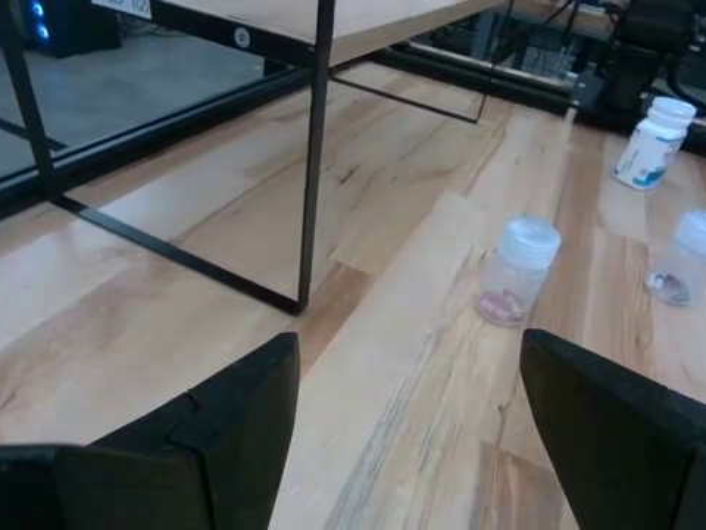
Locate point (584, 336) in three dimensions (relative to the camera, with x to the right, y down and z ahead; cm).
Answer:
(14.7, 4.5, 29.6)

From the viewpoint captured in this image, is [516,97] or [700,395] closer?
[700,395]

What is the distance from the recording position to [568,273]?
34.9 cm

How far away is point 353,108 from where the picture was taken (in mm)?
561

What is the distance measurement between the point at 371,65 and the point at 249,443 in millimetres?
729

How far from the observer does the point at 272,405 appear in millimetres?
85

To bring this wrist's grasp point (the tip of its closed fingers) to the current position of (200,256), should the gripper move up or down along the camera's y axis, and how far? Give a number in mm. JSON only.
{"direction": "up", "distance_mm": 25}

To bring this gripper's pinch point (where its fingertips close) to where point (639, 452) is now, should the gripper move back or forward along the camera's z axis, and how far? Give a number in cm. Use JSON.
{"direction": "back", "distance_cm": 4.4}

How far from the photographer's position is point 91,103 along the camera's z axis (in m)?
2.458

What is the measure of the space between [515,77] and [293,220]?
50.9 cm

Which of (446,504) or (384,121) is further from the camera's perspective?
(384,121)

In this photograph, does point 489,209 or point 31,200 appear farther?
point 489,209

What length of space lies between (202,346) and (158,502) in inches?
8.25

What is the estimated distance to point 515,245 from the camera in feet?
0.875

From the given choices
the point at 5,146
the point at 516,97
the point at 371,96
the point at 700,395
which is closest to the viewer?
the point at 700,395

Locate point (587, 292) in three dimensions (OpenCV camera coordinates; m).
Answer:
(0.167, 0.019, 0.334)

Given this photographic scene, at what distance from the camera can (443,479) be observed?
0.208 metres

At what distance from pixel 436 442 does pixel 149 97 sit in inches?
111.42

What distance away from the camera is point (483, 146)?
20.60 inches

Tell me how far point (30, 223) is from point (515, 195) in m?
0.385

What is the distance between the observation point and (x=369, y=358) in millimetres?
259

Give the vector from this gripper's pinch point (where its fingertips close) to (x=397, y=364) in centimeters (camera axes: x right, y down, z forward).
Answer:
(1.1, 3.4, 14.9)

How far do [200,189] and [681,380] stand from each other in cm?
35.3

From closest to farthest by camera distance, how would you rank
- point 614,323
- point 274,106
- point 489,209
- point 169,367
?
1. point 169,367
2. point 614,323
3. point 489,209
4. point 274,106

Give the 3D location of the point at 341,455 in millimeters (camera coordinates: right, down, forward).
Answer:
(-5, 85, 211)

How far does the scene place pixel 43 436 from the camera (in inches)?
7.90

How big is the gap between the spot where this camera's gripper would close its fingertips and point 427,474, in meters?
0.125
